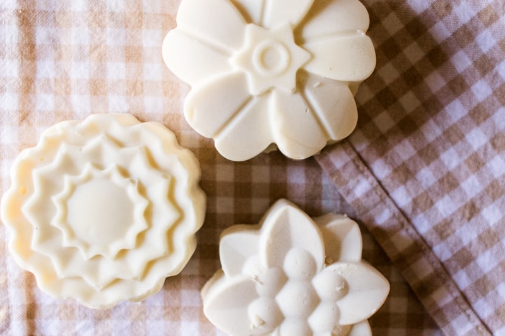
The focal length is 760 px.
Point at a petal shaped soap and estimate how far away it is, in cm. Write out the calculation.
Pixel: (293, 277)
Edges: (205, 284), (383, 277)
Apparent span = sqrt((383 - 205)^2 + (284 - 277)^2) = 178 px
Real span: about 6.2 cm
Depth = focal length * real span / apparent span = 760 * 6.2 / 178 = 26.5 cm
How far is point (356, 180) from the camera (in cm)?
28.0
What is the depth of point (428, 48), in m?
0.280
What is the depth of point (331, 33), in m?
0.258
